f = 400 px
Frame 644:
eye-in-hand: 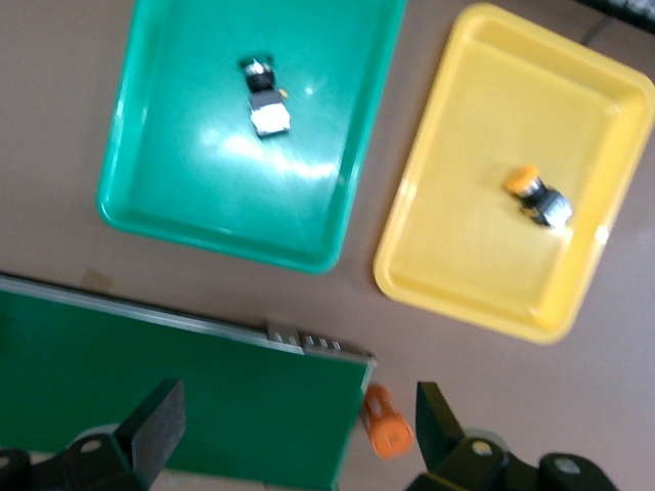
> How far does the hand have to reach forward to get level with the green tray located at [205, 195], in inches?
10.9
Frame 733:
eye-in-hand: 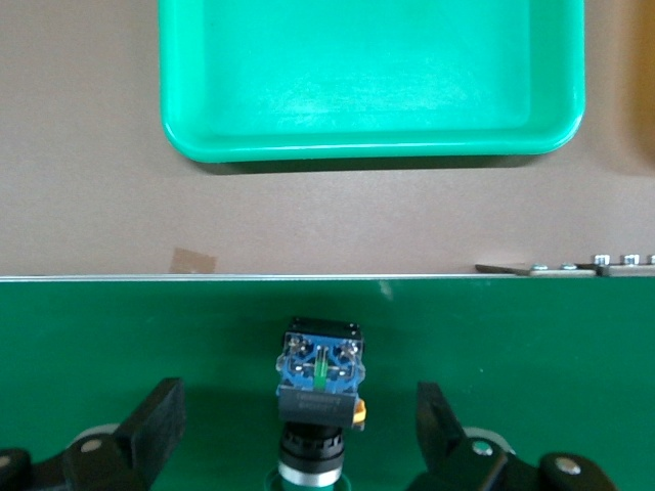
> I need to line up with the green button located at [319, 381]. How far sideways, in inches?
right: 0.3
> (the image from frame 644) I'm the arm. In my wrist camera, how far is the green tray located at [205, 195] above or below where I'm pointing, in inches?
up: 3.3
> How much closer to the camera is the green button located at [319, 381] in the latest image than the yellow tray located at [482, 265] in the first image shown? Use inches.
13.5
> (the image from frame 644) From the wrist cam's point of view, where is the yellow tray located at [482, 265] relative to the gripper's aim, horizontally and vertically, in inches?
right: 7.9 / up: 0.0
